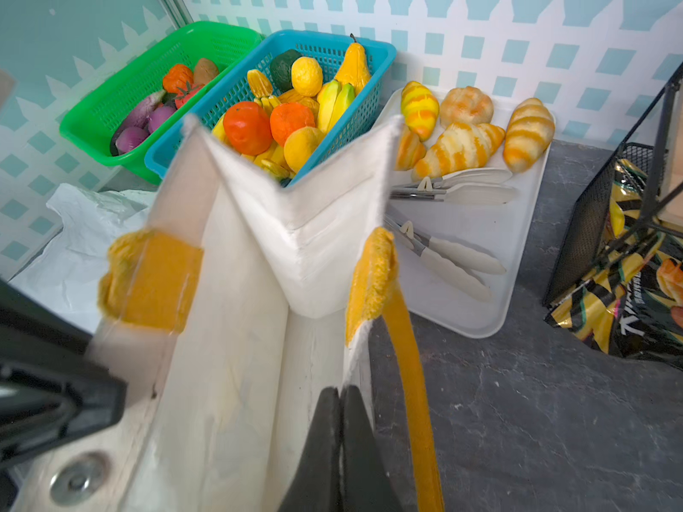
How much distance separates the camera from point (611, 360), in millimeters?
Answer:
Estimated at 299 millimeters.
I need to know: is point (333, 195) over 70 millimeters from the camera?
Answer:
Yes
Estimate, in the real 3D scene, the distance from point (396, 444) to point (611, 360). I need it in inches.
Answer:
Roughly 9 inches in a straight line.
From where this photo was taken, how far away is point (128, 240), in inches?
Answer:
It's 5 inches away.
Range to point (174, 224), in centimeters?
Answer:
I'd estimate 14 centimeters.
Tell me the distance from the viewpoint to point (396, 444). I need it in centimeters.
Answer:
I'd estimate 30 centimeters.
